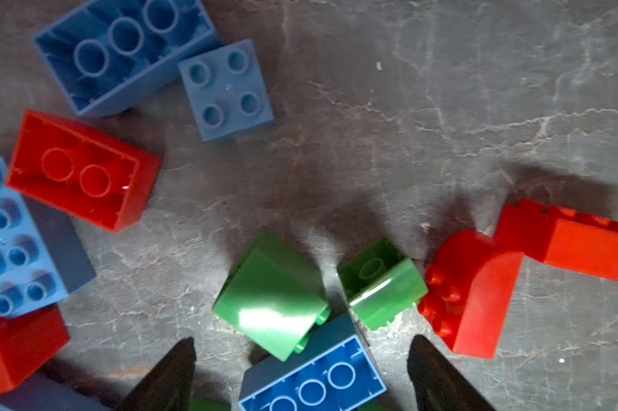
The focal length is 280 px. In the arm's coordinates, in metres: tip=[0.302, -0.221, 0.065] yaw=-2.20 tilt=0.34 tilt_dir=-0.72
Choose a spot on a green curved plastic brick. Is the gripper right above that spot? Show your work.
Green curved plastic brick: at (273, 295)
Where the gripper would land: (297, 314)
Gap right in the image ≈ -0.010 m
Gap up in the image ≈ 0.007 m
Image right, in the arm's axes = (cos(yaw), sin(yaw)) = (cos(-2.20), sin(-2.20)) = (-0.589, -0.808)
Image up, in the arm's axes = (-sin(yaw), cos(yaw)) = (0.808, -0.589)
Move = gap right · image right + gap up · image up = -0.010 · (-0.589, -0.808) + 0.007 · (0.808, -0.589) = (0.012, 0.004) m
Goal = tip + move = (0.302, -0.221) + (0.012, 0.004) = (0.314, -0.217) m
Distance to move = √(0.012² + 0.004²) = 0.013 m
Lined up (within 0.02 m)? 0.013 < 0.02, so yes
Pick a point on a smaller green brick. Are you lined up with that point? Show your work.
Smaller green brick: at (385, 286)
Where the gripper would land: (297, 314)
Gap right in the image ≈ 0.037 m
Gap up in the image ≈ 0.010 m
Image right, in the arm's axes = (cos(yaw), sin(yaw)) = (cos(-2.20), sin(-2.20)) = (-0.589, -0.808)
Image up, in the arm's axes = (-sin(yaw), cos(yaw)) = (0.808, -0.589)
Move = gap right · image right + gap up · image up = 0.037 · (-0.589, -0.808) + 0.010 · (0.808, -0.589) = (-0.014, -0.036) m
Goal = tip + move = (0.302, -0.221) + (-0.014, -0.036) = (0.288, -0.257) m
Distance to move = √((-0.014)² + (-0.036)²) = 0.039 m
Lined up (within 0.02 m)? 0.039 ≥ 0.02, so no
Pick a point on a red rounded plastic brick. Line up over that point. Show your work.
Red rounded plastic brick: at (472, 291)
Where the gripper would land: (297, 314)
Gap right in the image ≈ 0.075 m
Gap up in the image ≈ 0.008 m
Image right, in the arm's axes = (cos(yaw), sin(yaw)) = (cos(-2.20), sin(-2.20)) = (-0.589, -0.808)
Image up, in the arm's axes = (-sin(yaw), cos(yaw)) = (0.808, -0.589)
Move = gap right · image right + gap up · image up = 0.075 · (-0.589, -0.808) + 0.008 · (0.808, -0.589) = (-0.038, -0.065) m
Goal = tip + move = (0.302, -0.221) + (-0.038, -0.065) = (0.264, -0.286) m
Distance to move = √((-0.038)² + (-0.065)²) = 0.075 m
Lined up to begin with (within 0.02 m)? 0.075 ≥ 0.02, so no
